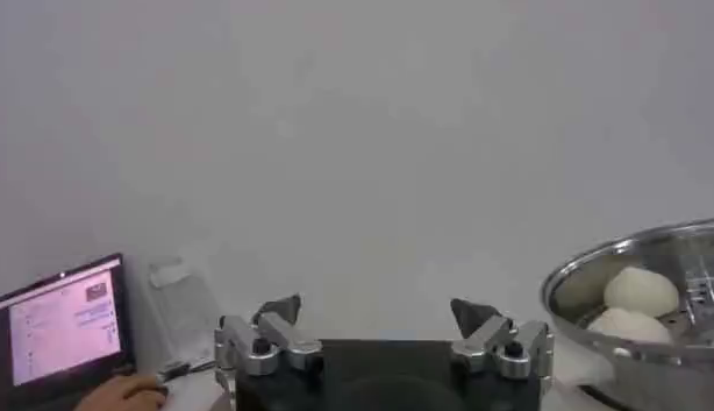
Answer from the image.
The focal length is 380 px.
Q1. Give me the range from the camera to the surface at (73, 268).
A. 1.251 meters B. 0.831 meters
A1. B

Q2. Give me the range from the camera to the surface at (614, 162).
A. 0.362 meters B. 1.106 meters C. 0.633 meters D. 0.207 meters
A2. C

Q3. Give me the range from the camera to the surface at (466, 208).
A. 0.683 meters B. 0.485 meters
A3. A

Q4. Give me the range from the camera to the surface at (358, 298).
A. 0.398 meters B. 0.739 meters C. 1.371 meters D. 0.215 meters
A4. B

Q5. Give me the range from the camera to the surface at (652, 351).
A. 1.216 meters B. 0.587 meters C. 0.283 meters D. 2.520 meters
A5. C

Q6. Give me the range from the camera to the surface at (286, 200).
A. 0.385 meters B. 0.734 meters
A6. B

